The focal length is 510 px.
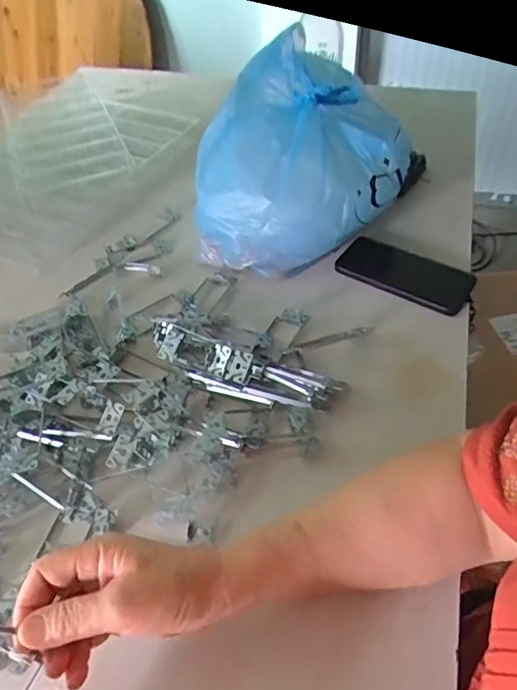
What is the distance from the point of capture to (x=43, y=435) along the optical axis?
1.624 ft

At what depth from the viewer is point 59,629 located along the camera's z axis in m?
0.32

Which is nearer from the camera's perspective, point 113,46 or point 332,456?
point 332,456

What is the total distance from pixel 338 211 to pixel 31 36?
1710mm

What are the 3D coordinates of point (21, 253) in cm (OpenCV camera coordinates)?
(-33.3, -12.8, 71.7)

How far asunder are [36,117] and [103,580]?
38.16 inches

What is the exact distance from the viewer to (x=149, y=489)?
469 millimetres

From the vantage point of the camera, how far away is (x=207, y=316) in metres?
0.62

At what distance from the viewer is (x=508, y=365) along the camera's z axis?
1.02 m

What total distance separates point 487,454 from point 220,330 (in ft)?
1.08

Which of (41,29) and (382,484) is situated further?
(41,29)

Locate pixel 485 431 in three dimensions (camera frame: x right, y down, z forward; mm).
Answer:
(167, 64, 376)

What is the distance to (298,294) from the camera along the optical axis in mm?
655

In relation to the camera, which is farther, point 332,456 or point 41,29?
point 41,29

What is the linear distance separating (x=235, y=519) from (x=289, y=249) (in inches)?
13.23

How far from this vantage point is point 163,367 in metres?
0.57

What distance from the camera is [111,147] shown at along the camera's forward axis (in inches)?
32.94

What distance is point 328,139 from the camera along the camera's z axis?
0.64 meters

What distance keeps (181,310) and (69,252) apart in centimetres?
25.2

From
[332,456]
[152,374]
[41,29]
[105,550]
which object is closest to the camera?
[105,550]

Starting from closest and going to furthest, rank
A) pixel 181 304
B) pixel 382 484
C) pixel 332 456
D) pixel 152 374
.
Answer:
pixel 382 484 < pixel 332 456 < pixel 152 374 < pixel 181 304

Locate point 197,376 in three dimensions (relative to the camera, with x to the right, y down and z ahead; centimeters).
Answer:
(-6.3, 3.3, 53.4)

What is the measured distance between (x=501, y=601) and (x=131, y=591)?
0.732ft
